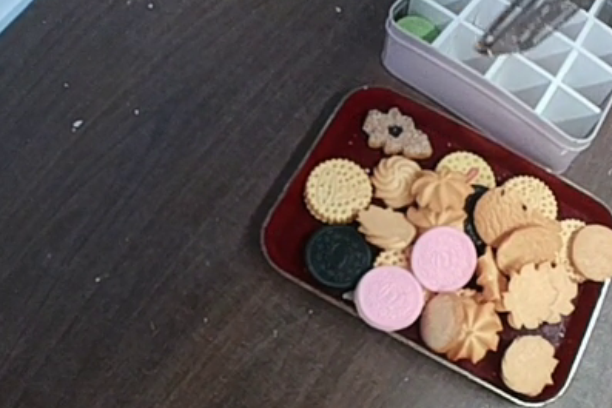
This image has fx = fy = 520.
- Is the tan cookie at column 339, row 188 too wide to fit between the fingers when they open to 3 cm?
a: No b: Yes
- b
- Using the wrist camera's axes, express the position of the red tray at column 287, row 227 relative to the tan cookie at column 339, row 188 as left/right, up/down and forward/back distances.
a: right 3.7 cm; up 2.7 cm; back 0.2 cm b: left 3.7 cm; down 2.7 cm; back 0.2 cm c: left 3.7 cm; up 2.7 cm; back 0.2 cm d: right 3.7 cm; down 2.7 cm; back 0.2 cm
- b
